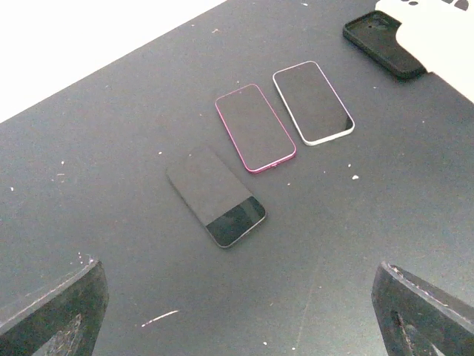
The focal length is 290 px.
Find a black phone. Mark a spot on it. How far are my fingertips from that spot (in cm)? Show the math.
Where the fingertips would meet: at (239, 280), depth ≈ 9.6 cm
Black phone: at (226, 208), depth ≈ 35.8 cm
Forward = object depth - fingertip depth = 35.8 - 9.6 = 26.2 cm
Right of the fingertips ≈ -1.5 cm
Down from the fingertips ≈ 0.1 cm
Distance = √(forward² + right² + down²) = √(26.2² + (-1.5)² + 0.1²) = 26.2 cm
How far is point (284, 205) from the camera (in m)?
0.35
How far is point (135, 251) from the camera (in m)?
0.36
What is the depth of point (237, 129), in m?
0.41
